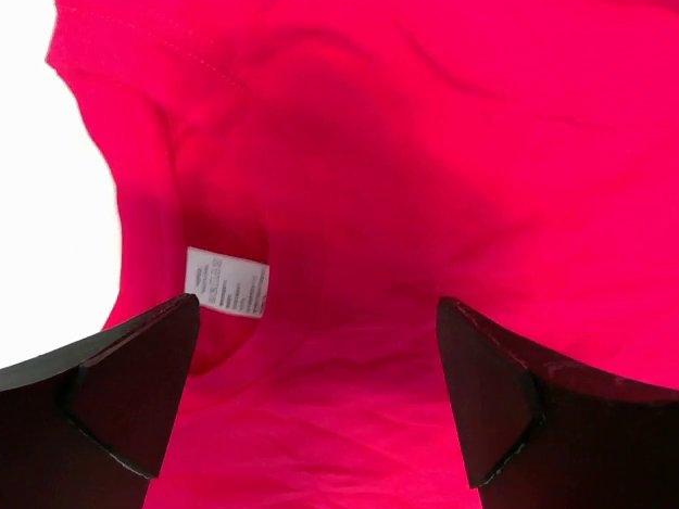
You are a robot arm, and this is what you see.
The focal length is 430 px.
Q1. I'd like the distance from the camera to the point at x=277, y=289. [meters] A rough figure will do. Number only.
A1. 0.18

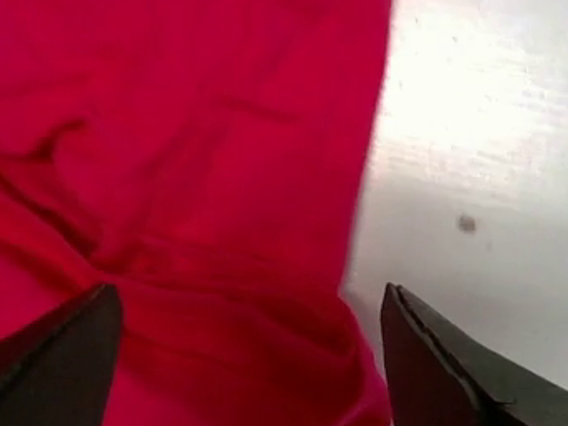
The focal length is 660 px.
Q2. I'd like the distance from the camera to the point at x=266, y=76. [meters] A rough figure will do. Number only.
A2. 0.23

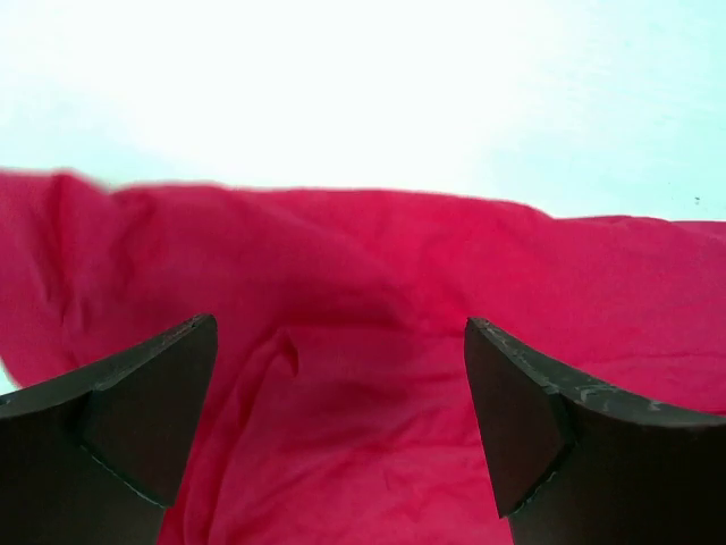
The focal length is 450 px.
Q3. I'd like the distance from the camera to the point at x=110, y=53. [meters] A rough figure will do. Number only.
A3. 0.18

